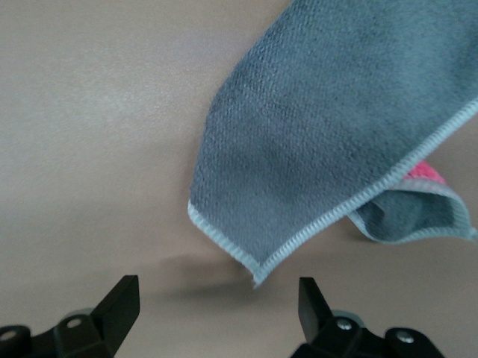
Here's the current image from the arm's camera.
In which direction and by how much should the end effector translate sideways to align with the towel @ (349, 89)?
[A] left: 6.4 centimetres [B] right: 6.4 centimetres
[B] right: 6.4 centimetres
